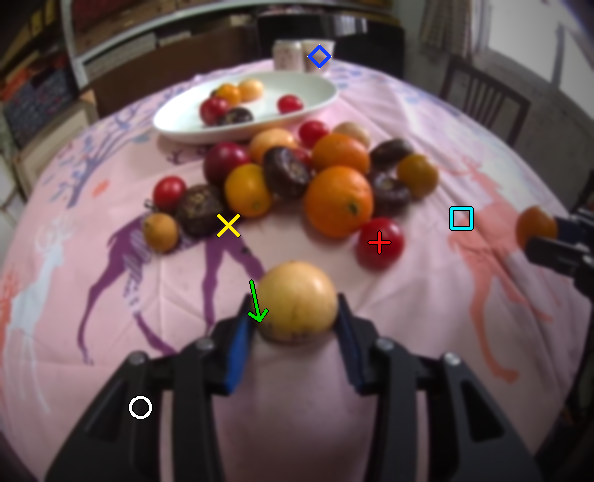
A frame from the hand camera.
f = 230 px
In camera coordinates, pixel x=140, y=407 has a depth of 0.043 metres.
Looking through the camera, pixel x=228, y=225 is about 0.168 metres away.
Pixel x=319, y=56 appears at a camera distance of 0.372 metres.
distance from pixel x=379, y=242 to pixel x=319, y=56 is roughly 0.459 metres
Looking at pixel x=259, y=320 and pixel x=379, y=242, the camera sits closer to pixel x=259, y=320.
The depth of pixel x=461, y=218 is 0.167 metres.
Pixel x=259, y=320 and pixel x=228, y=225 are 0.089 metres apart.
